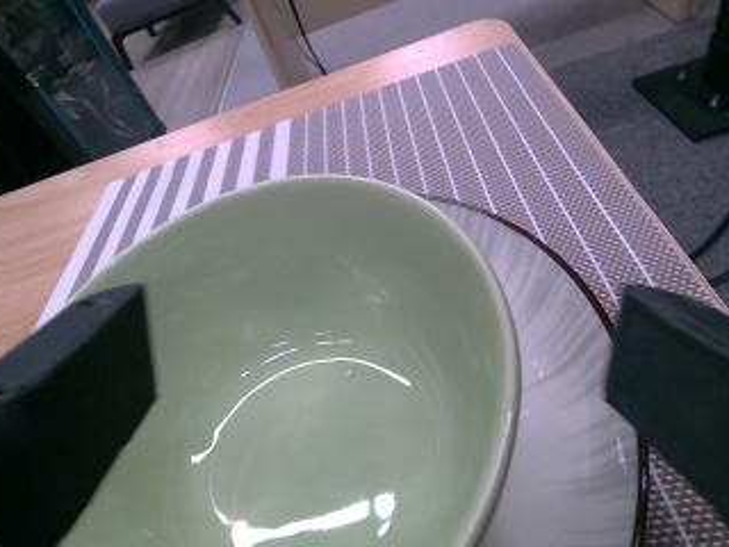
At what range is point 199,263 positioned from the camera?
0.149 meters

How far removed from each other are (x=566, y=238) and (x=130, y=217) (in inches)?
10.28

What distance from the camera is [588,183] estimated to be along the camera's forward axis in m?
0.211

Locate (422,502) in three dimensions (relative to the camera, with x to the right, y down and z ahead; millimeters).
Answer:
(15, 61, 133)

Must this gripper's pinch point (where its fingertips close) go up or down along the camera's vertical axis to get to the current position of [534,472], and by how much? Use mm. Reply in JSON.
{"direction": "down", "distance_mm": 46}

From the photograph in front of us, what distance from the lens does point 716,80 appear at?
1169 mm

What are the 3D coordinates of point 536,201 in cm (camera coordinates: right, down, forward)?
(7.3, -3.1, 21.4)

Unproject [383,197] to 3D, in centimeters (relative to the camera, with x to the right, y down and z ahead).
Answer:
(0.5, -1.9, 12.4)

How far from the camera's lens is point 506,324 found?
9.1 centimetres

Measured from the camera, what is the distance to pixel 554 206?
8.22 inches

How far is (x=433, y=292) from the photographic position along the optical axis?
0.126 m

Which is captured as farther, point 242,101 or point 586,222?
point 242,101

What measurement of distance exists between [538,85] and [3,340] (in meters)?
0.329

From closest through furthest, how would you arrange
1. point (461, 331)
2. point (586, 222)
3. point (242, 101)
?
point (461, 331) < point (586, 222) < point (242, 101)

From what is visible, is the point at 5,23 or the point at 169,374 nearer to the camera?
the point at 169,374

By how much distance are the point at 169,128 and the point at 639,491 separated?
2206 mm

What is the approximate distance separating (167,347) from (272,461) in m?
0.048

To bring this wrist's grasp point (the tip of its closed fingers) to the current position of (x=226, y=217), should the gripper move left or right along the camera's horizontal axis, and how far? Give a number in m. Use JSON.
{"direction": "left", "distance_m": 0.044}

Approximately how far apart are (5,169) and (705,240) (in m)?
1.505

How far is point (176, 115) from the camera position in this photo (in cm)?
210.3

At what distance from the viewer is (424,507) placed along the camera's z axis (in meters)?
0.131

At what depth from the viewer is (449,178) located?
24.2 centimetres

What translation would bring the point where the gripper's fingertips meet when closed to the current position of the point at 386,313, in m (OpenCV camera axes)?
(0.003, 0.005, 0.034)

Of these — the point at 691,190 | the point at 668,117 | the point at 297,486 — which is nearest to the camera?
the point at 297,486

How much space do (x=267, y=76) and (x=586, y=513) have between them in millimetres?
2168

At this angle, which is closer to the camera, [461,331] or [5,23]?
[461,331]

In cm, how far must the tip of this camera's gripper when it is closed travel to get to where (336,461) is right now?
6.2
